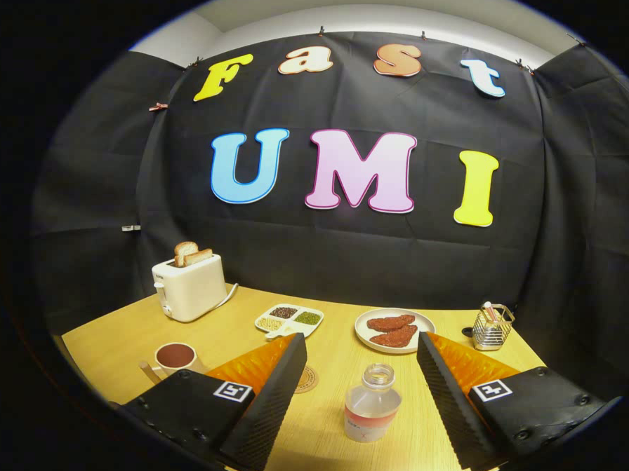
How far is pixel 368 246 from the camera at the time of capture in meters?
0.709

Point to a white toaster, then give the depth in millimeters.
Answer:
[190, 287], 539 millimeters

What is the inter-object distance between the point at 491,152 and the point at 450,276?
0.540 meters

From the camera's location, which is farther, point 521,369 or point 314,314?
point 314,314

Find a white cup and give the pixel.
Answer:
(176, 359)

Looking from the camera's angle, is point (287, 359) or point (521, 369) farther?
point (521, 369)

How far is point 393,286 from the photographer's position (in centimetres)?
70.2

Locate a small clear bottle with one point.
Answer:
(372,404)

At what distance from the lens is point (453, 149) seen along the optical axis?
0.621 m

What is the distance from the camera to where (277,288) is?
803 mm

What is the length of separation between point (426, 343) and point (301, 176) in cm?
70.5

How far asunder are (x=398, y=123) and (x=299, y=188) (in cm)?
42.1

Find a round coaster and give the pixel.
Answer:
(306,379)

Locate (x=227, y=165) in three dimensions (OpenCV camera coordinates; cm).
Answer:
(-34.4, -30.1, 80.5)

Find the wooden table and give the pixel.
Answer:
(333, 416)

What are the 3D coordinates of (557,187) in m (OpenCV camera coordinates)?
(0.883, -0.231, 0.476)

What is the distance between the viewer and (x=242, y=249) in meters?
0.821

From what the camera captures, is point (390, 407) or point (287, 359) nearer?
point (287, 359)

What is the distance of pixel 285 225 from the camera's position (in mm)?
768

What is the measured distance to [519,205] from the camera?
1.884 feet

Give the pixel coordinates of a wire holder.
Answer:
[493, 328]

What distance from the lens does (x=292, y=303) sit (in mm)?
697

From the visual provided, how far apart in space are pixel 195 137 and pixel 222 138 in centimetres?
18.5
